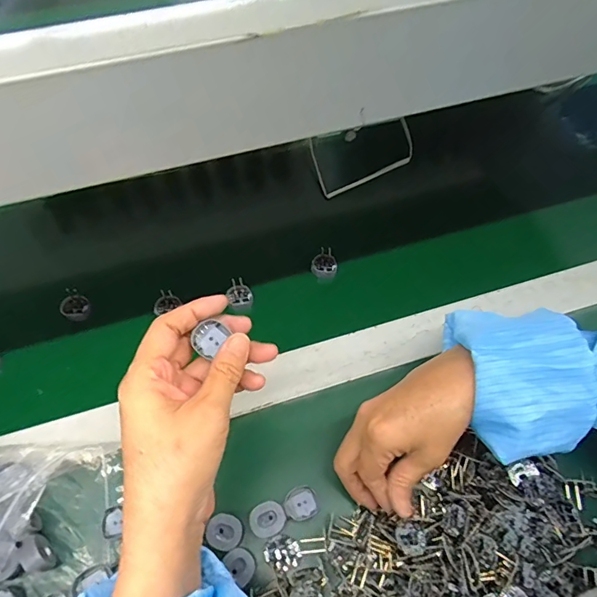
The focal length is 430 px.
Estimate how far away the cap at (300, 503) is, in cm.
36.9
